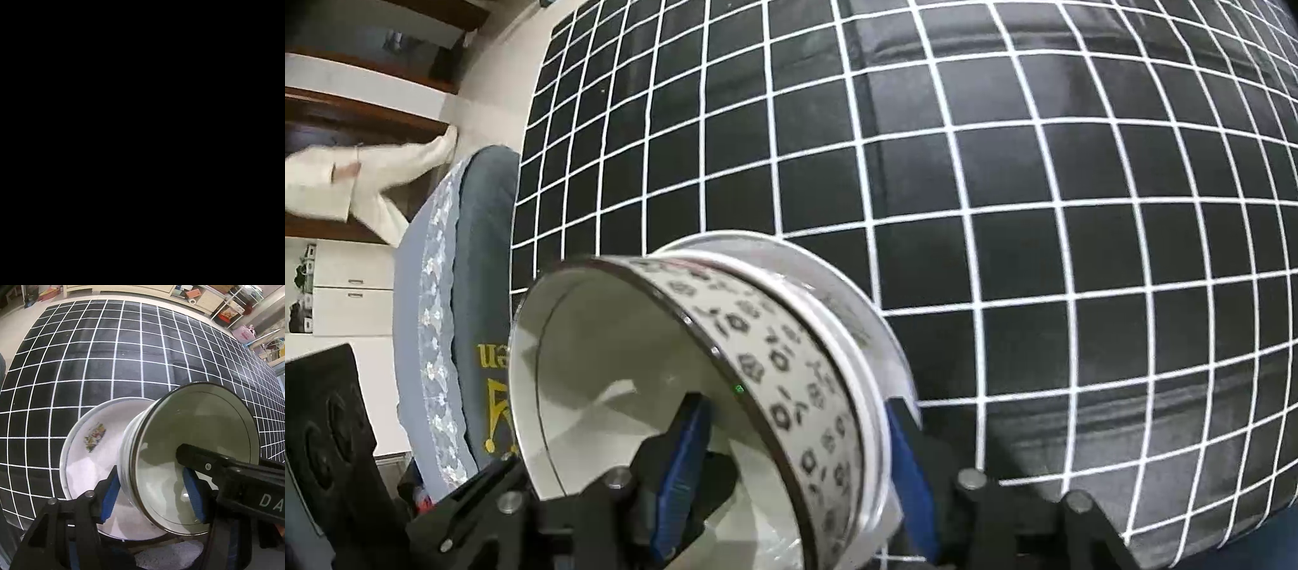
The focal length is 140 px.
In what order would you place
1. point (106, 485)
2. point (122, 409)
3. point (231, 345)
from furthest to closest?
point (231, 345) > point (122, 409) > point (106, 485)

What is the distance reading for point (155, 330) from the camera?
265 millimetres

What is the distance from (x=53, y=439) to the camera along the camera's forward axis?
0.18 metres

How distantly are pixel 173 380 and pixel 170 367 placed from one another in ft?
0.10

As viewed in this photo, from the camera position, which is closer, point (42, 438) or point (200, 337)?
point (42, 438)

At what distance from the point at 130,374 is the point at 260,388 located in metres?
0.49

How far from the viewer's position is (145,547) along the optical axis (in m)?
0.17

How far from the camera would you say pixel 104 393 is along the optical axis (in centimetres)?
20.9

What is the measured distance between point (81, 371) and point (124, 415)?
0.13 metres

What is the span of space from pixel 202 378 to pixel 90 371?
0.769ft

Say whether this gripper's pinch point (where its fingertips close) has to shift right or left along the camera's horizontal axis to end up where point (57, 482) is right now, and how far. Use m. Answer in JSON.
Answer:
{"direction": "left", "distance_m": 0.142}

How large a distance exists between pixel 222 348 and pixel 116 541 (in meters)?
0.57

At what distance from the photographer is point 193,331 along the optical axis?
303 mm

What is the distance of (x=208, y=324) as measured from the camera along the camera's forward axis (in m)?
0.34

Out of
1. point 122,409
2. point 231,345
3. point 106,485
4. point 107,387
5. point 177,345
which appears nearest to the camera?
point 106,485

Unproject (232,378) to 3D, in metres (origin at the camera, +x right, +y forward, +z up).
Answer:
(0.254, 0.305, 0.147)

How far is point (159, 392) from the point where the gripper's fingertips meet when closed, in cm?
14.7

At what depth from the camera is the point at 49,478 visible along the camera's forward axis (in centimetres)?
16.2

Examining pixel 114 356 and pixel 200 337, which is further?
pixel 200 337

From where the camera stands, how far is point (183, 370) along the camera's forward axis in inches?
10.18

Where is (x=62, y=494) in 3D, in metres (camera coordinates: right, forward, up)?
(-0.126, 0.163, -0.102)

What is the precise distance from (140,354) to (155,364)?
0.04 metres

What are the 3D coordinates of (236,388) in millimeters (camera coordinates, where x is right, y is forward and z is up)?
(262, 301, 115)

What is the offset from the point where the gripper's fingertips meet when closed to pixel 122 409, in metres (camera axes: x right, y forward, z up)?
(-0.033, 0.034, 0.061)

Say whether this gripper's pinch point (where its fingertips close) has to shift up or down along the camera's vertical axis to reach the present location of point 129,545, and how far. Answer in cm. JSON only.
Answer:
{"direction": "down", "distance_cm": 16.8}

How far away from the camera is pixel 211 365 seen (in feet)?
0.95

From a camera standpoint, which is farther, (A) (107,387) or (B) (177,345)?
(B) (177,345)
